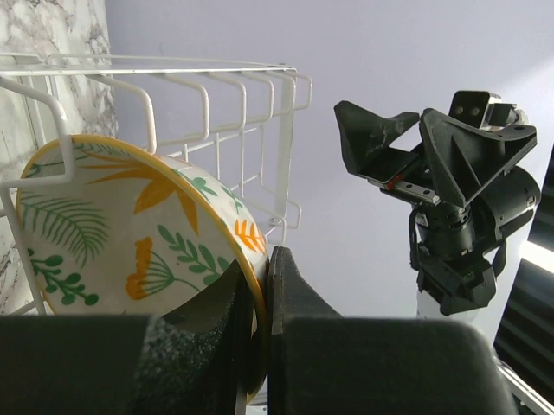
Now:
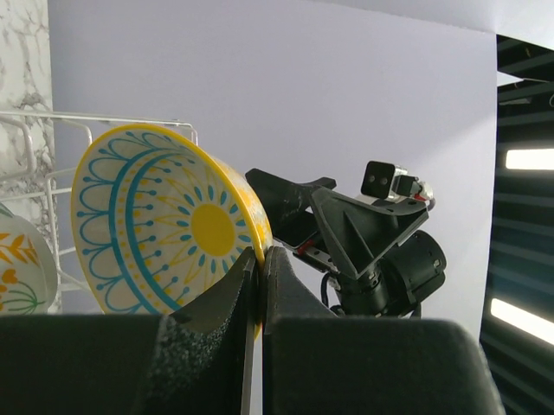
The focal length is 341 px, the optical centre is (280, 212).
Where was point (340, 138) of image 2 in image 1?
[405, 73]
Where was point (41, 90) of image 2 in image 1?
[100, 19]
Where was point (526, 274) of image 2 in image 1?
out of view
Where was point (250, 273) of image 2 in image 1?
on the gripper
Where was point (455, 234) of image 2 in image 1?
hidden
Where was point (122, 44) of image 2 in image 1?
out of view
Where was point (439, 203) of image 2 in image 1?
hidden
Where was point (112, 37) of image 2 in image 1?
out of view
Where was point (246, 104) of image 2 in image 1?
[307, 33]
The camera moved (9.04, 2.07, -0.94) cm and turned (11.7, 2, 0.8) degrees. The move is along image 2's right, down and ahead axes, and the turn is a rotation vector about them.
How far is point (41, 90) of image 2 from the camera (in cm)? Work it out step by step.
Same point in image 1: (100, 19)
Lens distortion: small
With the camera's turn undone = (100, 19) rotated by (-11.7, -2, -0.8) degrees = (99, 102)
Shift in x = 99 - 41 = 58 px
Pixels from centre = 99 - 280 = -181 px
Depth = (focal length * move right - pixels from centre * move ahead) / shift = (341 * 9.04 - (-181) * (-0.94)) / 58 = (3082.64 - 170.14) / 58 = 2912.5 / 58 = 50.2 cm
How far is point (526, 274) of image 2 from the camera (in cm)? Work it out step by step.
Same point in image 1: out of view, so can't triangulate
Depth by eye ~ 188.9 cm
